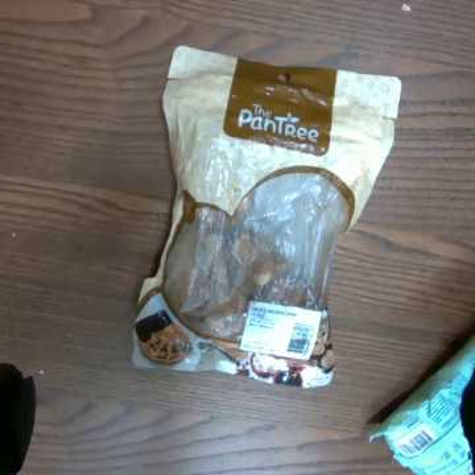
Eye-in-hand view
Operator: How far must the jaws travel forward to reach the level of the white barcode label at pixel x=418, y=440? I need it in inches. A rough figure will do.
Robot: 6 in
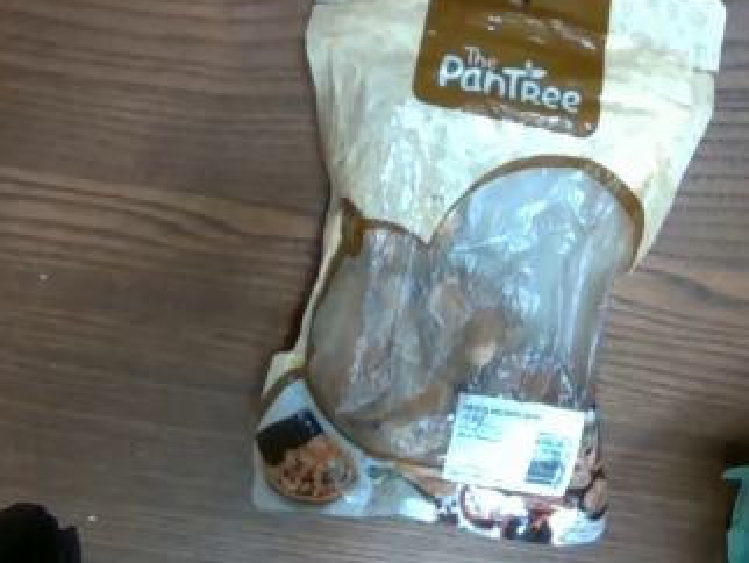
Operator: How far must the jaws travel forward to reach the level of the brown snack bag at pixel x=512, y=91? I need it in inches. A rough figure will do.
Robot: 8 in
